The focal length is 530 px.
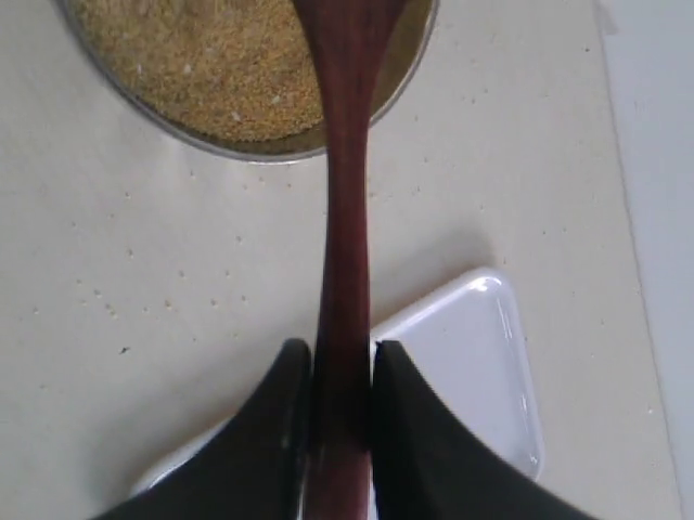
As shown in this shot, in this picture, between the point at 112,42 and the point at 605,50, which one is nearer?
the point at 112,42

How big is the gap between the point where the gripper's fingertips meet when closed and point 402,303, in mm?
207

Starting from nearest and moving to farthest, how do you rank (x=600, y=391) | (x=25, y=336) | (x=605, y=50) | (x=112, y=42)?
1. (x=112, y=42)
2. (x=25, y=336)
3. (x=605, y=50)
4. (x=600, y=391)

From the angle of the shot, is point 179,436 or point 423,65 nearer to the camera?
point 179,436

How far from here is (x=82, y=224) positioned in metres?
0.224

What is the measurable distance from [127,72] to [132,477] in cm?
19.2

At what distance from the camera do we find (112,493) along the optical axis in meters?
0.256

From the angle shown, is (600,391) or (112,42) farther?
(600,391)

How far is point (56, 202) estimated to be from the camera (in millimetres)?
218

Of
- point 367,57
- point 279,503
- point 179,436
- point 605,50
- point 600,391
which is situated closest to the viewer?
point 279,503

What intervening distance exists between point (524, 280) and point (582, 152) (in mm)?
99

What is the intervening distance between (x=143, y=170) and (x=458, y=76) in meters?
0.181

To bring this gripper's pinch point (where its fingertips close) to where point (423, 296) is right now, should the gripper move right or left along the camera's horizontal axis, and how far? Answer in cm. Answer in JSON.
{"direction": "right", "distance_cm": 4.9}

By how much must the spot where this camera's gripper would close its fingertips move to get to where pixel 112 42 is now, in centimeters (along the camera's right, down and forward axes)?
(-7.2, -9.3, 4.8)

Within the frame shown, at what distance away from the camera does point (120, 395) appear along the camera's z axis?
248mm

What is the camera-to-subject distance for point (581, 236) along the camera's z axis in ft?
1.306

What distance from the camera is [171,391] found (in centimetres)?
26.0

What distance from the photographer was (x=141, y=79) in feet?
0.584

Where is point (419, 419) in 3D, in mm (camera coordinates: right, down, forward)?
(12, 29, 84)

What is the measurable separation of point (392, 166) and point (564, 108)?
0.142m

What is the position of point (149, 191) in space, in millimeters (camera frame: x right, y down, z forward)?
(-86, -20, 234)

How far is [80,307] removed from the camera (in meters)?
0.231

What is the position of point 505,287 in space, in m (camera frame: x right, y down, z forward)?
(0.106, 0.033, 0.353)

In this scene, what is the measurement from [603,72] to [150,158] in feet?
1.004

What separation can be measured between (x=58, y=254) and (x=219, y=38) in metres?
0.111

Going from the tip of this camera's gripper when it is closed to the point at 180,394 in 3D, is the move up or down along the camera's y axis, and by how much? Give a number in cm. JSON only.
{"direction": "down", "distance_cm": 4.5}

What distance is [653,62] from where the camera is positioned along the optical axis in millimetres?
342
